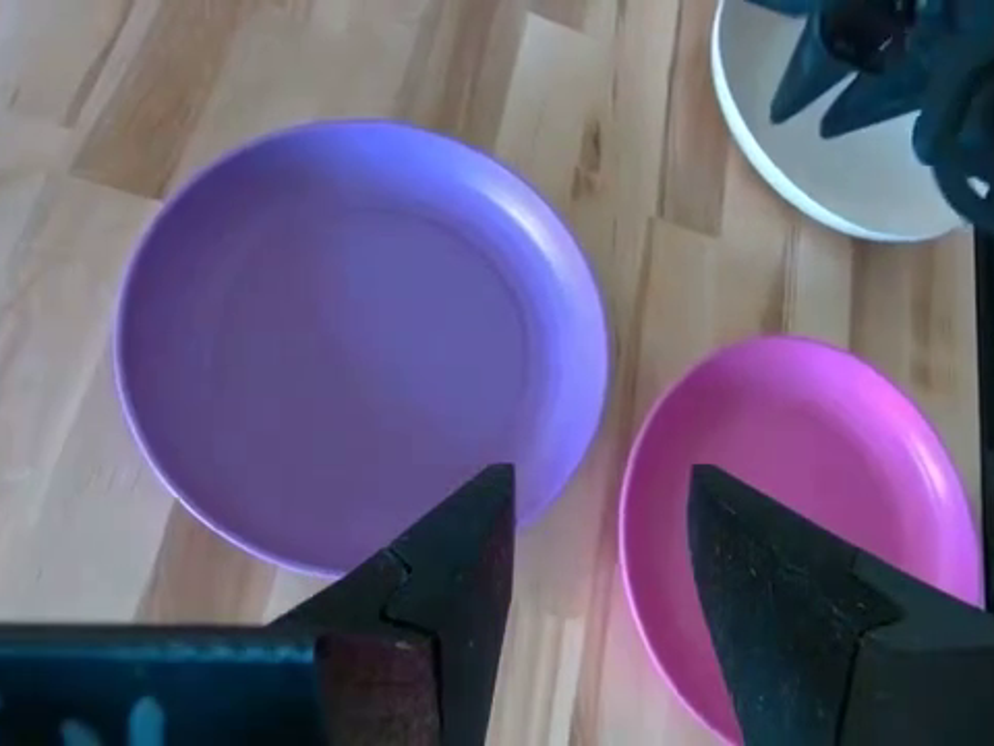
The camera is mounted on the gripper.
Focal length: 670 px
claw tip to the purple plate at pixel <363, 342> distance (cm)	21.2
